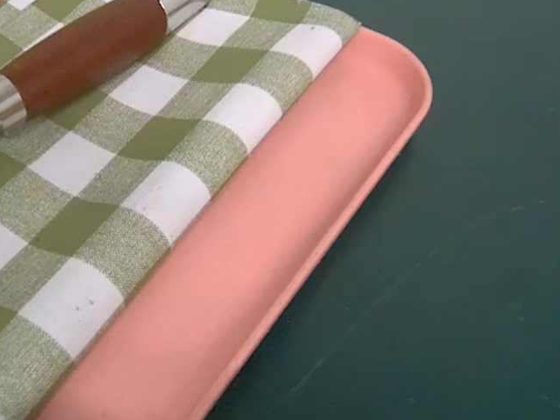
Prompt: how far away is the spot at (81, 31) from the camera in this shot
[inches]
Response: about 8.7 in

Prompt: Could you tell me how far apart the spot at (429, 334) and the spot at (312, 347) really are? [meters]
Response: about 0.037 m

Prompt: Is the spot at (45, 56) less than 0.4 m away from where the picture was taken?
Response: yes

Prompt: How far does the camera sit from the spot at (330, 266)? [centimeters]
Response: about 20.5 cm

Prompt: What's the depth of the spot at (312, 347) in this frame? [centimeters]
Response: about 18.5 cm

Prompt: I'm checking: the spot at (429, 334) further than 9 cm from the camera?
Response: yes

